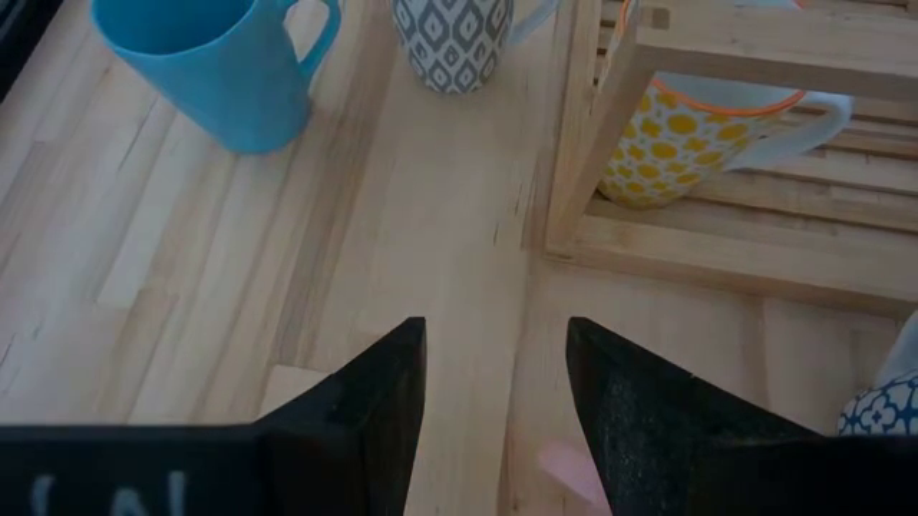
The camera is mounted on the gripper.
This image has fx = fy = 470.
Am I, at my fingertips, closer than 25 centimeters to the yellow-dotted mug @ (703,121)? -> yes
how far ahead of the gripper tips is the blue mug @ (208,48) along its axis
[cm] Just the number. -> 14.8
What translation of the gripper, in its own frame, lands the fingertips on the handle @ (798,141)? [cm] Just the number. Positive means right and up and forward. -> [14.5, 3.6, 12.3]
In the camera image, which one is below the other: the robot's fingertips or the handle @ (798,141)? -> the robot's fingertips
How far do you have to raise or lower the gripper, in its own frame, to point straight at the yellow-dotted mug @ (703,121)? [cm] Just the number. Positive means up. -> 4.5
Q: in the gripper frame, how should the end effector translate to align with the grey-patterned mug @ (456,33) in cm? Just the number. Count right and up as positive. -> [-1.4, 8.9]
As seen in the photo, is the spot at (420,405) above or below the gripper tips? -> below
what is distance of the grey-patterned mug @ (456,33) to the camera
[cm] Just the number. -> 27.3
